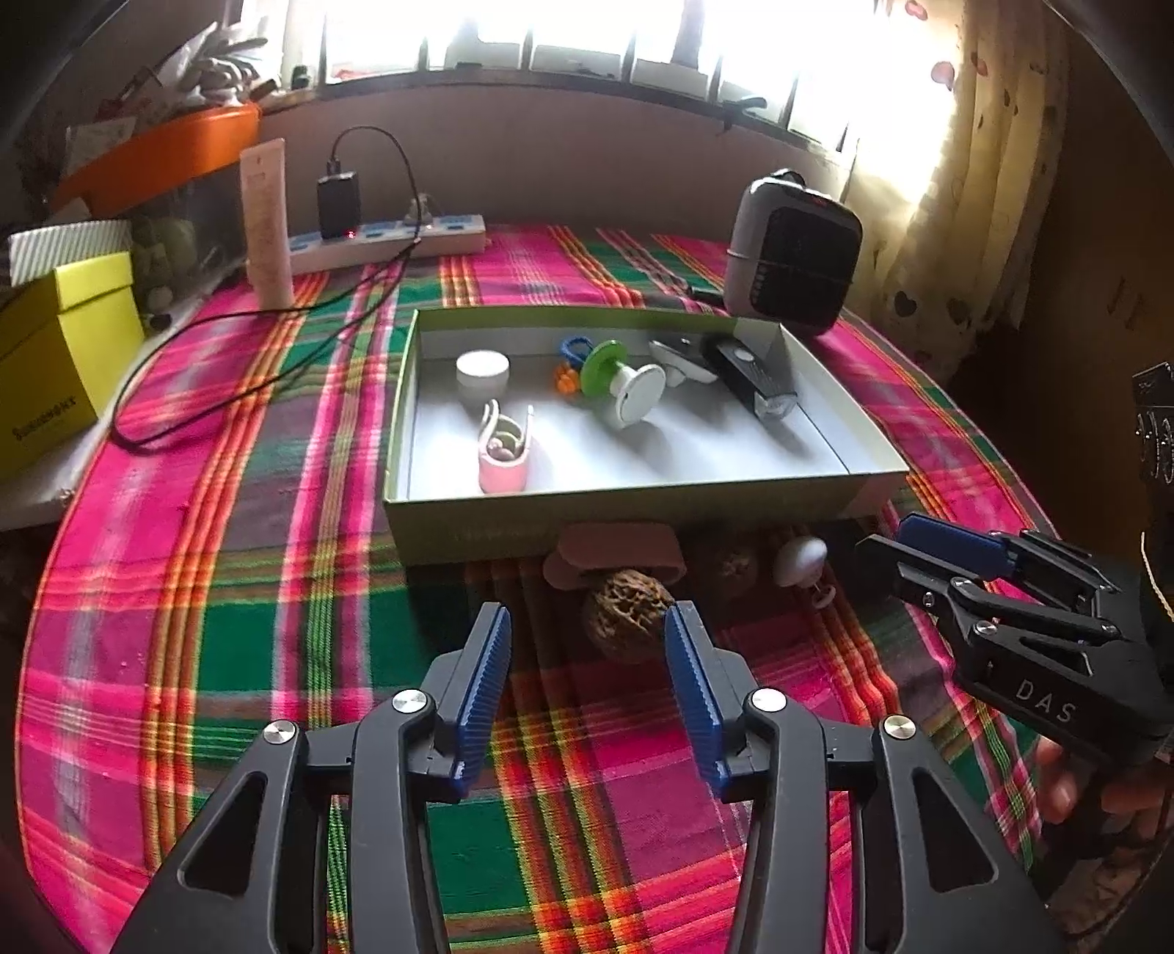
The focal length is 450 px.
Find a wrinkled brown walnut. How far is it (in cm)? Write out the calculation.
Location: (629, 610)
Edge pixels: (614, 660), (637, 570)
Size in pixels = √((637 − 614)² + (660 − 570)²) = 93 px
Real size ≈ 2.9 cm
Distance from the camera = focal length × real size / size in pixels = 450 × 2.9 / 93 = 14.0 cm
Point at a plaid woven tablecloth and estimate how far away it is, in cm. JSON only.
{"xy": [221, 588], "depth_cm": 13.5}
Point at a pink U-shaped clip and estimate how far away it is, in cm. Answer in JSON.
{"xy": [505, 451], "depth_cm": 18.3}
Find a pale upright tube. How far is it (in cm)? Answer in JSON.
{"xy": [268, 224], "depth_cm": 22.9}
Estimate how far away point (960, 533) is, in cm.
14.1
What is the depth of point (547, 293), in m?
0.328
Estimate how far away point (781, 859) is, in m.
0.040
